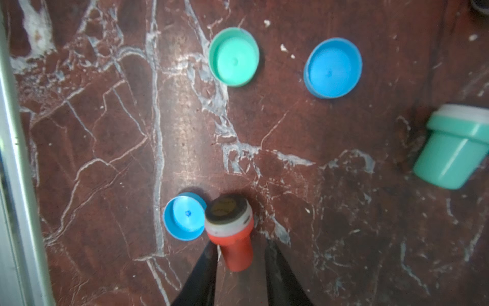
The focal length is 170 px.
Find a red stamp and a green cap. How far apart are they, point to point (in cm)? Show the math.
Red stamp: pixel (233, 238), depth ≈ 8.4 cm
Green cap: pixel (233, 56), depth ≈ 9.5 cm
Gap in the image plane ≈ 8.8 cm
Depth gap = 9.5 - 8.4 = 1.1 cm
Straight-line distance = sqrt(gap in the image plane^2 + depth gap^2) = sqrt(8.8^2 + 1.1^2) = 8.9 cm
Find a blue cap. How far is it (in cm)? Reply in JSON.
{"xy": [184, 216], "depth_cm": 11.0}
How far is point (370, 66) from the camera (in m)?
0.092
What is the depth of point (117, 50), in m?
0.102
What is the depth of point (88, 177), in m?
0.114
